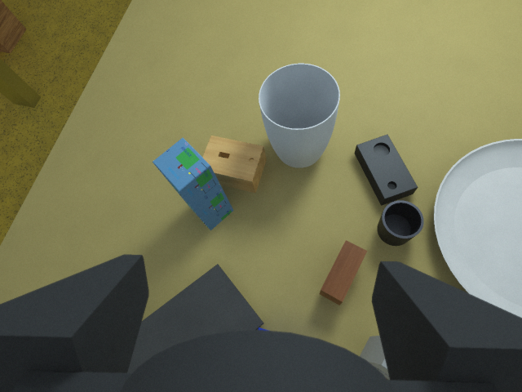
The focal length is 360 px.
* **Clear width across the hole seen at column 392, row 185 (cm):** 1.2
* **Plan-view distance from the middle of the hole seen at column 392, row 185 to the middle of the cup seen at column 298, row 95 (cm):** 13.9
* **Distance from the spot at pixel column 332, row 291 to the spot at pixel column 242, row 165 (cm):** 19.6
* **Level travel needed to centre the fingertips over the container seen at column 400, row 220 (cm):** 17.8
